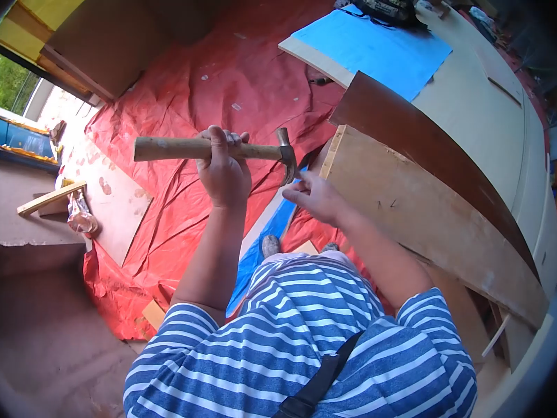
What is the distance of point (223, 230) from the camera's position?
0.331 metres

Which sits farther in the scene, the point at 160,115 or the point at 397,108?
the point at 160,115

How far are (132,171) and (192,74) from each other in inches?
39.17

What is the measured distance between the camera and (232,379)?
0.162 m

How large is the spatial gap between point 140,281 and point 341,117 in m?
1.711

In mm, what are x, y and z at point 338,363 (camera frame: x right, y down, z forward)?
(71, 175, 189)

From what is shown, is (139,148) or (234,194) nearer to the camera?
(139,148)

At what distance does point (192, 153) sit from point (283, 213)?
112.1 cm

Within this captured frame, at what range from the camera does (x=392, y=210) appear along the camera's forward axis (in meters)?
0.527

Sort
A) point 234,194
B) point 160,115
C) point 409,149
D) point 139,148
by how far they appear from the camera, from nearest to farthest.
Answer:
point 139,148, point 234,194, point 409,149, point 160,115

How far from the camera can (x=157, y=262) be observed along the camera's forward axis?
1.423 m

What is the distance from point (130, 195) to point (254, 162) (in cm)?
107.6

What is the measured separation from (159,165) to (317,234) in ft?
4.214

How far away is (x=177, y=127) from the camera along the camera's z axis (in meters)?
1.445

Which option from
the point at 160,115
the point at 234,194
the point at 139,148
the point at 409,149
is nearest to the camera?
the point at 139,148

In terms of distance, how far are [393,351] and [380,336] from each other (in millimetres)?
26

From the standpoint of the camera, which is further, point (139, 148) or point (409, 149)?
point (409, 149)

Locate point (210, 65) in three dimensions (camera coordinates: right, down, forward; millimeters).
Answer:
(-580, -1286, 1515)

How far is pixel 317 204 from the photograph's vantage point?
14.50 inches

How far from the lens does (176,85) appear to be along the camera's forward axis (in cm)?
151.4

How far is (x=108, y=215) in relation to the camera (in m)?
1.459

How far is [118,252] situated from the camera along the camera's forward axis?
1.447m

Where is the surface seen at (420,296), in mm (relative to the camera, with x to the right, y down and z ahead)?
(247, 148, 284)
